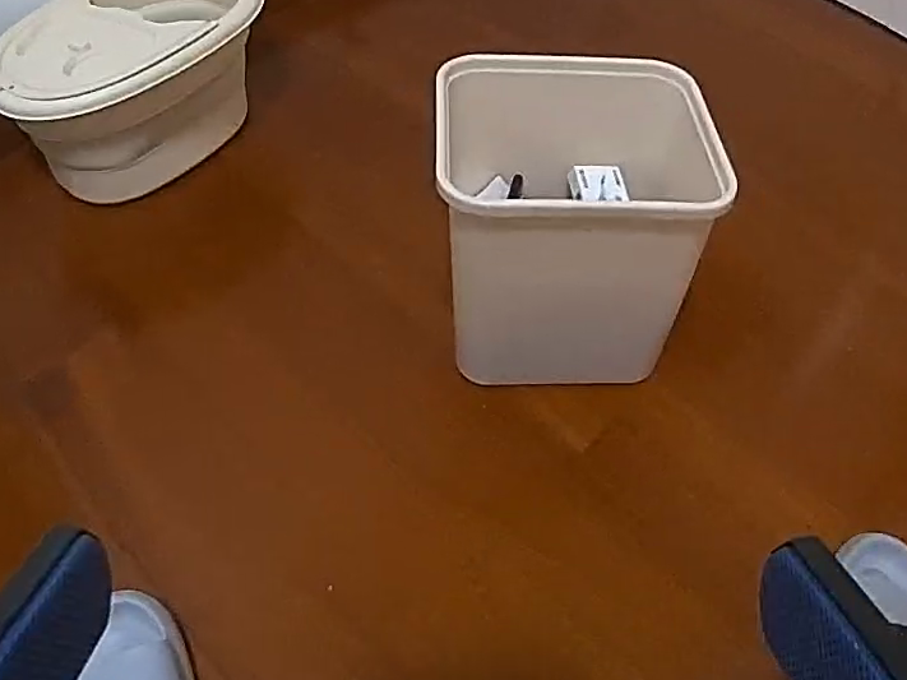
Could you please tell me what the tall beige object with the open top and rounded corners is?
It is a plastic waste bin.

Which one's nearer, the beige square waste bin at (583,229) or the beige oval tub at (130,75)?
Of the beige oval tub at (130,75) and the beige square waste bin at (583,229), the one nearer the lens is the beige square waste bin.

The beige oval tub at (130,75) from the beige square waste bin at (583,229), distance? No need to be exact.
The distance from the beige oval tub at (130,75) to the beige square waste bin at (583,229) is 521 millimeters.

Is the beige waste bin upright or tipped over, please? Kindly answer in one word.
Upright

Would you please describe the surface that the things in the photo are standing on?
They are standing on a reddish-brown wooden floor.

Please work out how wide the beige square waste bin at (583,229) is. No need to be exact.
The beige square waste bin at (583,229) has a width of 209 millimeters.

